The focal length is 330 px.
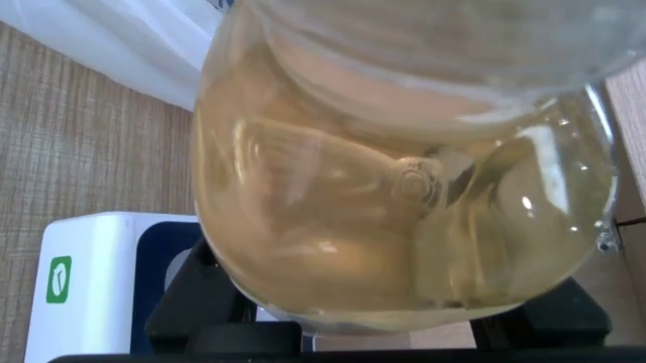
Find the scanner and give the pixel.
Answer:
(91,292)

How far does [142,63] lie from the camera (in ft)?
0.620

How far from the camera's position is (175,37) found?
17.7 centimetres

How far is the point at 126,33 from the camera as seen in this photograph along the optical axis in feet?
0.564

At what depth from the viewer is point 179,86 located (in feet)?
0.680

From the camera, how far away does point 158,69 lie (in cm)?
19.4

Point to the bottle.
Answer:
[405, 202]
